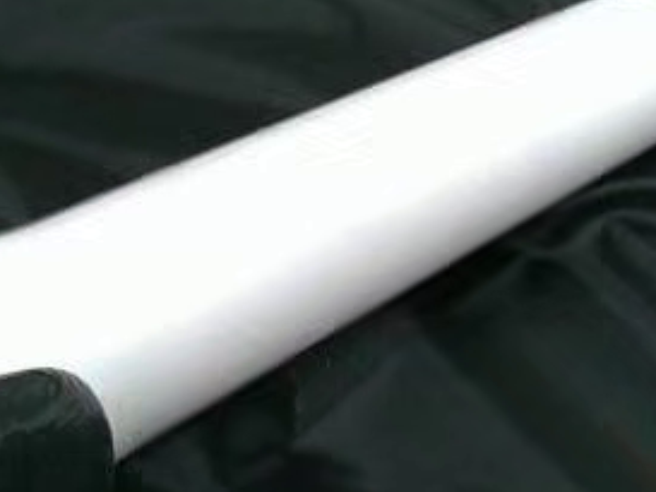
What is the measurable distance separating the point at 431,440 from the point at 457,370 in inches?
0.50

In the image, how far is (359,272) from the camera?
0.156m

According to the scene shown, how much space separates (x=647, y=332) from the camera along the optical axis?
18.1 centimetres

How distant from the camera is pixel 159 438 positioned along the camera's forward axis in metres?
0.133

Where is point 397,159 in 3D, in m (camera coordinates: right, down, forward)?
(0.011, -0.014, 0.155)

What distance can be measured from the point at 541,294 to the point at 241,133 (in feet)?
0.206

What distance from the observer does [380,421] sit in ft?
0.468

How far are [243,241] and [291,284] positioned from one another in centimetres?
1.0

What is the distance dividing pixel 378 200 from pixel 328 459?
0.042 metres

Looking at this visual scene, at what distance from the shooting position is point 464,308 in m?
0.154

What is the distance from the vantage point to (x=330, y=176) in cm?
15.3

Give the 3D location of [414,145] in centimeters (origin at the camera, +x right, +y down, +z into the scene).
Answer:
(1.4, -1.6, 15.7)

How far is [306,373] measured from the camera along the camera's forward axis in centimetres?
14.3

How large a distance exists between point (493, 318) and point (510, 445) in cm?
2.0

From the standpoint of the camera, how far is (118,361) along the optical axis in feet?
0.423

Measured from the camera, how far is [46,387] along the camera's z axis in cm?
8.3

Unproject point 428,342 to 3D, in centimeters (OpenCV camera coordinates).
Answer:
(1.6, 1.5, 15.2)

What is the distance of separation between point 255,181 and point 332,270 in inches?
0.72
